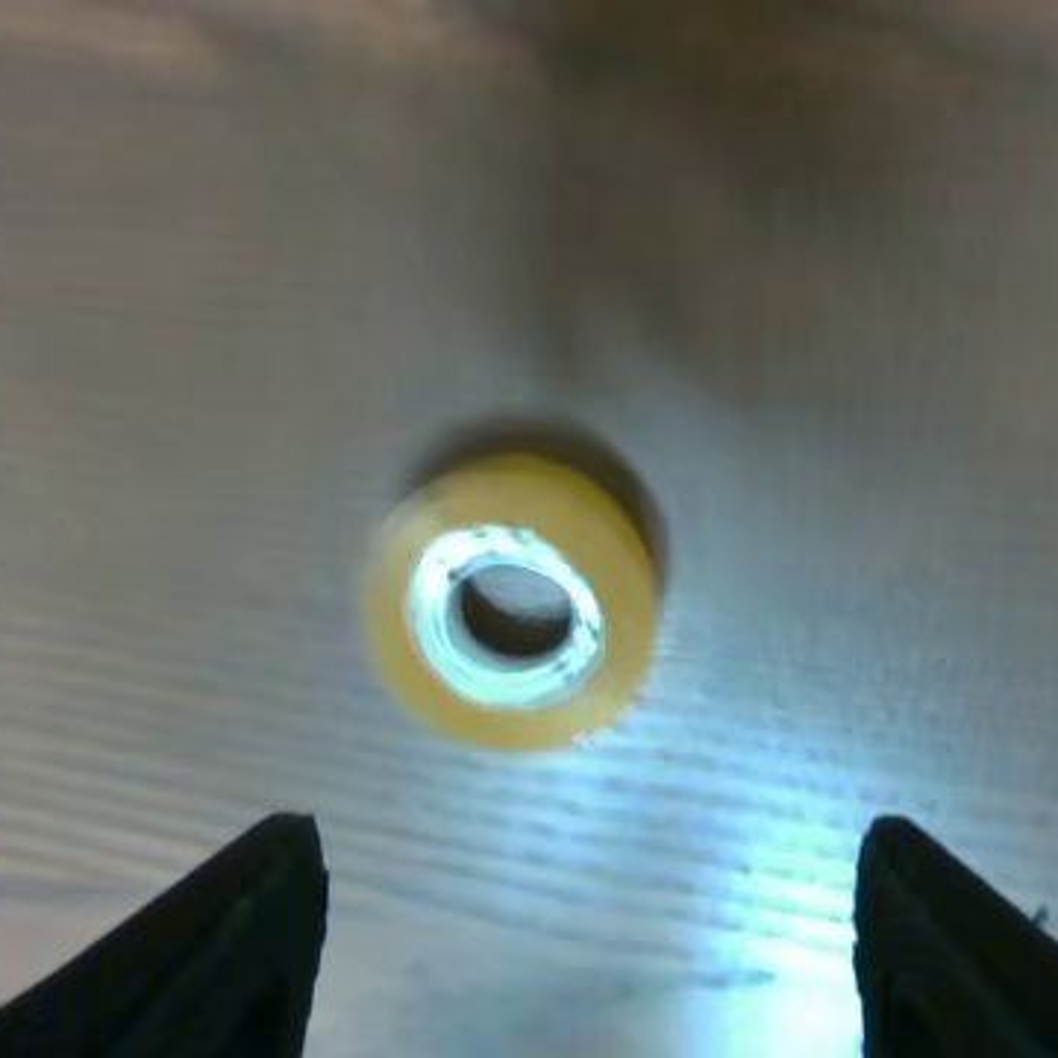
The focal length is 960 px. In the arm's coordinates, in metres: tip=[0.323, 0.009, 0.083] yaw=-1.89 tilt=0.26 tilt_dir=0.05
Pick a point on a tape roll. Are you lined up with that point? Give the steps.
Tape roll: pixel (515, 512)
Going straight down, the gripper lands at: (616, 626)
Error right in the image ~ -0.019 m
Error up in the image ~ 0.021 m
Image right, in the arm's axes = (cos(yaw), sin(yaw)) = (cos(-1.89), sin(-1.89)) = (-0.314, -0.949)
Image up, in the arm's axes = (-sin(yaw), cos(yaw)) = (0.949, -0.314)
Move = error right * image right + error up * image up = -0.019 * (-0.314, -0.949) + 0.021 * (0.949, -0.314) = (0.026, 0.011) m
Goal = tip + move = (0.323, 0.009) + (0.026, 0.011) = (0.349, 0.020) m
Distance to move = sqrt(0.026**2 + 0.011**2) = 0.028 m
Lined up (within 0.02 m)? 0.028 >= 0.02, so no
